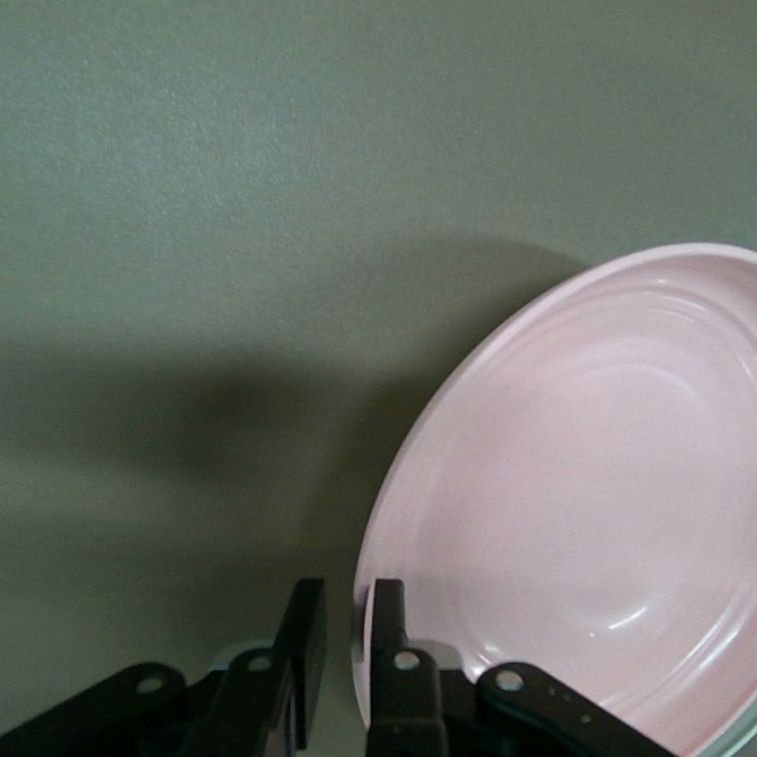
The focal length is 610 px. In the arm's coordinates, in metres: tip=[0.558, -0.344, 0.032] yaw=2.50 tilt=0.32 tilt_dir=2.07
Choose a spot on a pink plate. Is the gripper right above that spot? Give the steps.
Pink plate: at (615, 503)
Going straight down, the gripper lands at: (323, 553)
Offset right in the picture ≈ 0.093 m
Offset up in the picture ≈ 0.013 m
Picture right, in the arm's axes = (cos(yaw), sin(yaw)) = (cos(2.50), sin(2.50)) = (-0.801, 0.598)
Picture up, in the arm's axes = (-sin(yaw), cos(yaw)) = (-0.598, -0.801)
Move = offset right × picture right + offset up × picture up = 0.093 × (-0.801, 0.598) + 0.013 × (-0.598, -0.801) = (-0.082, 0.045) m
New position = tip + move = (0.558, -0.344) + (-0.082, 0.045) = (0.476, -0.299) m
Length of the move = √((-0.082)² + 0.045²) = 0.094 m
Lined up (within 0.02 m)? 0.094 ≥ 0.02, so no
